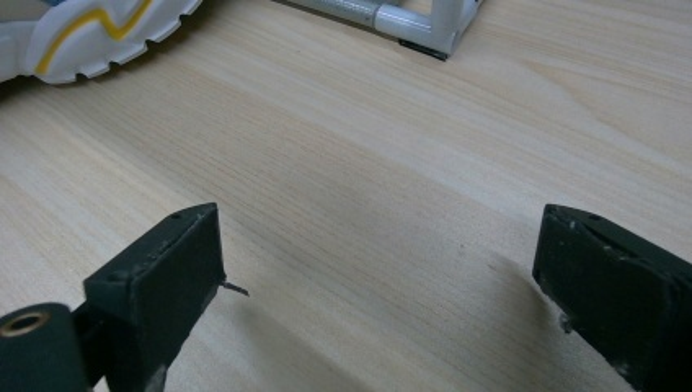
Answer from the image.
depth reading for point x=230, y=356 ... 10.0cm
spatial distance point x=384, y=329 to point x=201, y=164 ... 8.8cm
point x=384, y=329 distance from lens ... 10.0cm
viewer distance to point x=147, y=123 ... 14.6cm
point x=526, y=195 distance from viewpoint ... 11.6cm
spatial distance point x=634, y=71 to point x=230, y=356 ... 17.7cm
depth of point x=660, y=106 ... 12.8cm
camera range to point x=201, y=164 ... 13.3cm
